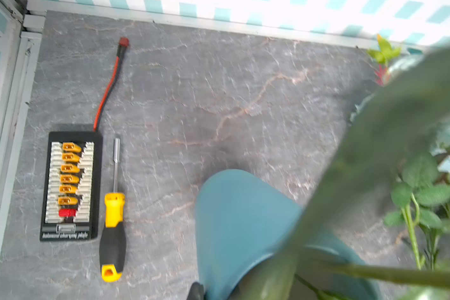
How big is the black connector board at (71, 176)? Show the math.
Actual size ≈ 14.0 cm
Opposite edges: (68, 239), (74, 131)
Size in pixels = √((74 - 68)² + (239 - 131)²) = 108 px
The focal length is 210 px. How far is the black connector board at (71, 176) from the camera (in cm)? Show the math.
Depth = focal length · actual size / size in pixels = 210 · 14.0 / 108 = 27.2 cm
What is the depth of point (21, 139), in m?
0.331
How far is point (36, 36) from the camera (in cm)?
34.6
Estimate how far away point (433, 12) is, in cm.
34.9
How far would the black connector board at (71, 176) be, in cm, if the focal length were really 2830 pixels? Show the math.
Depth = focal length · actual size / size in pixels = 2830 · 14.0 / 108 = 366.9 cm
